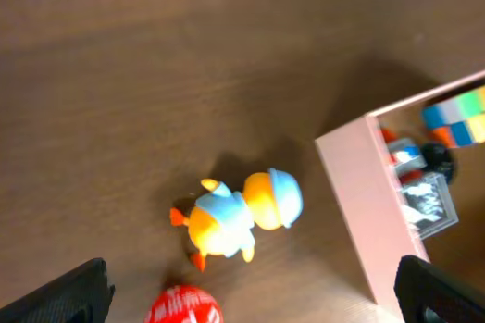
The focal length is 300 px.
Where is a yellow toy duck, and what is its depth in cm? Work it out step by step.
Pixel: (225, 212)
Endpoints: (188, 227), (302, 206)
Apparent size = sqrt((302 - 188)**2 + (227 - 206)**2) = 116 px
Physical size ~ 9.9 cm
Distance = focal length * physical size / apparent size = 300 * 9.9 / 116 = 25.6 cm
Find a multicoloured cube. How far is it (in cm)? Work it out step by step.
Pixel: (470, 118)
Endpoints: (460, 95), (478, 143)
Apparent size = sqrt((478 - 460)**2 + (143 - 95)**2) = 51 px
Physical size ~ 4.9 cm
Distance = focal length * physical size / apparent size = 300 * 4.9 / 51 = 28.8 cm
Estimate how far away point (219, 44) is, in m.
0.31
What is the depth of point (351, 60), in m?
0.33
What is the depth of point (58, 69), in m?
0.28
